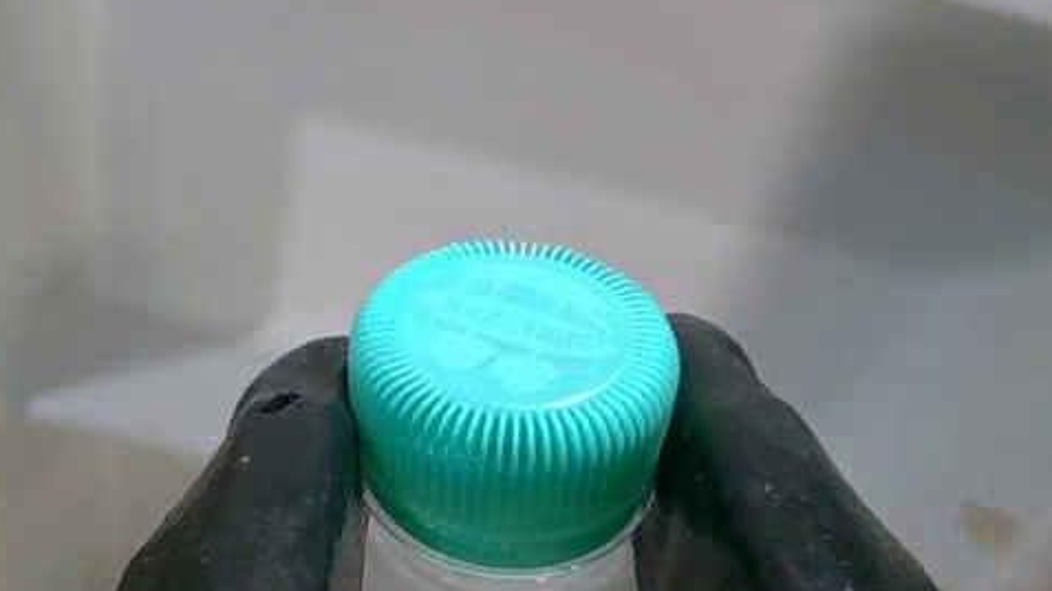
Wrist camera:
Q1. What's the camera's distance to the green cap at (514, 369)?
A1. 79 mm.

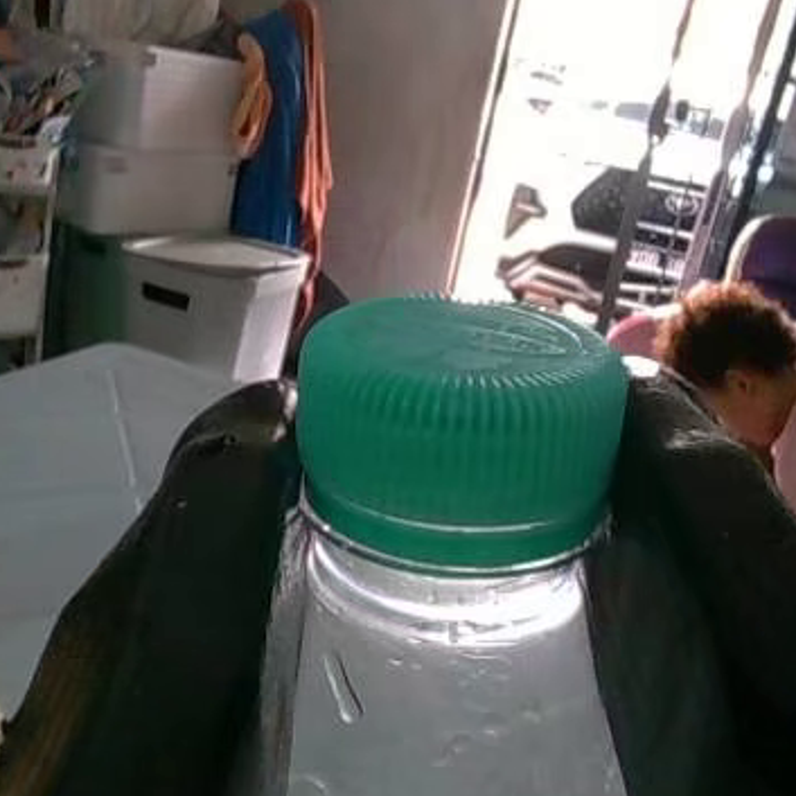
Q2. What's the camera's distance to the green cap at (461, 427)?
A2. 74 mm.

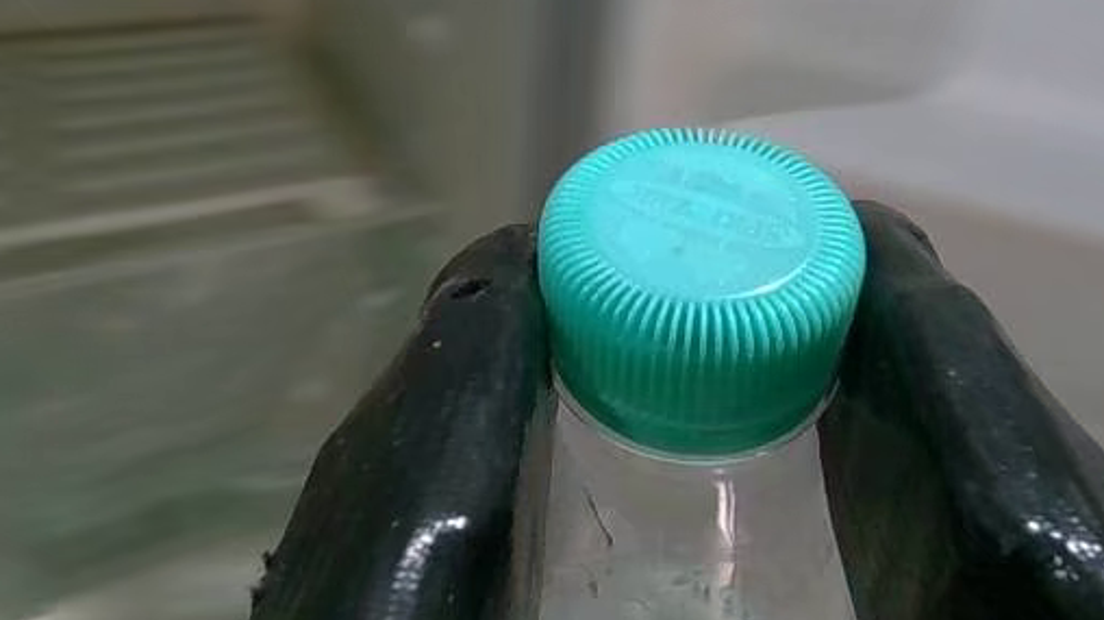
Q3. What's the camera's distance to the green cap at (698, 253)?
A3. 80 mm.

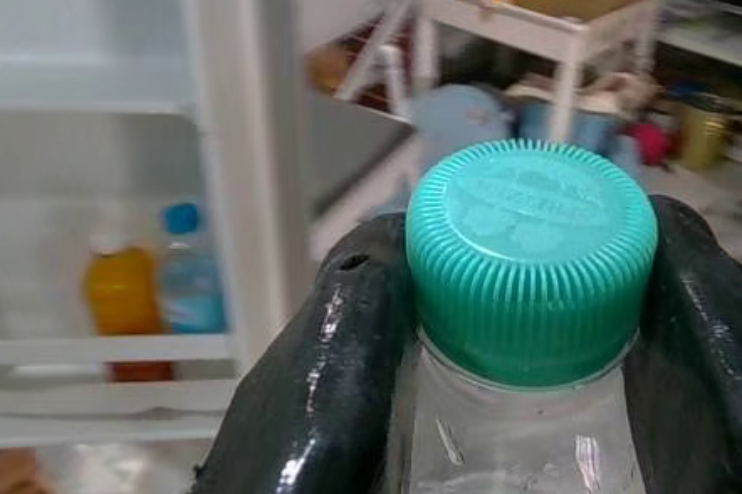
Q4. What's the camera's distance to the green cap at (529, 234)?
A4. 80 mm.

